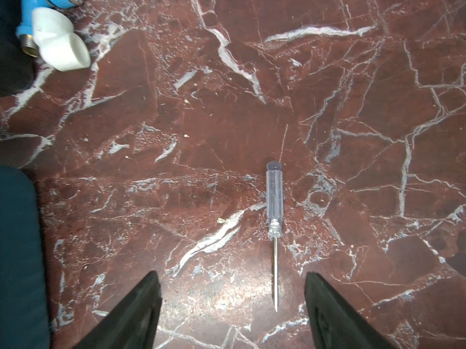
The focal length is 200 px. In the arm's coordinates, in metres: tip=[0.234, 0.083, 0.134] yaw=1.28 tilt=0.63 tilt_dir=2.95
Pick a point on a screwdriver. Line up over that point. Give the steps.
Screwdriver: pixel (273, 166)
Where the gripper would land: (239, 240)
Gap right in the image ≈ 0.037 m
Gap up in the image ≈ 0.075 m
Image right, in the arm's axes = (cos(yaw), sin(yaw)) = (cos(1.28), sin(1.28)) = (0.287, 0.958)
Image up, in the arm's axes = (-sin(yaw), cos(yaw)) = (-0.958, 0.287)
Move = gap right × image right + gap up × image up = 0.037 × (0.287, 0.958) + 0.075 × (-0.958, 0.287) = (-0.061, 0.057) m
Goal = tip + move = (0.234, 0.083) + (-0.061, 0.057) = (0.173, 0.140) m
Length of the move = √((-0.061)² + 0.057²) = 0.083 m
Already lined up (within 0.02 m)? 0.083 ≥ 0.02, so no
